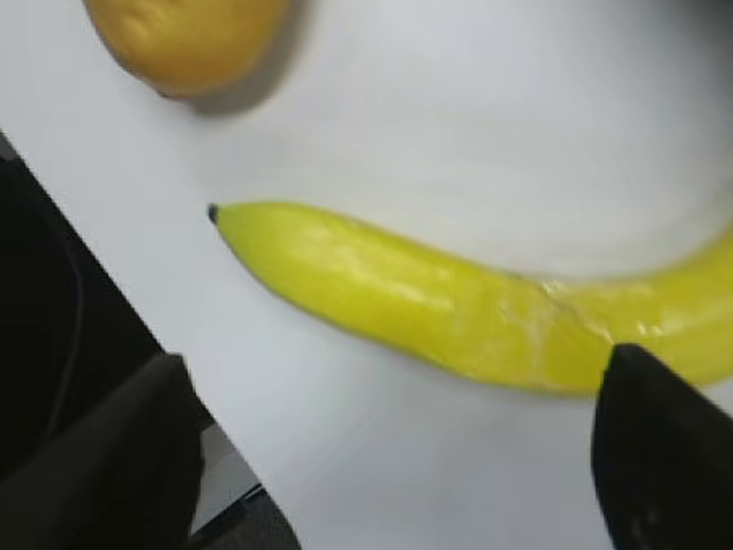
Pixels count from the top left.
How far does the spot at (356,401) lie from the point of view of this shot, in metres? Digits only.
0.249
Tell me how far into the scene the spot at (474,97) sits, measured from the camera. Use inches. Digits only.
9.1
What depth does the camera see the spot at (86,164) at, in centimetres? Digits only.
25.2
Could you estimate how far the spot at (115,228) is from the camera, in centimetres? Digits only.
25.4
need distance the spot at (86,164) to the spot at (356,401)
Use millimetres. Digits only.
112
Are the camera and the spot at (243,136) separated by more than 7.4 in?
Yes.
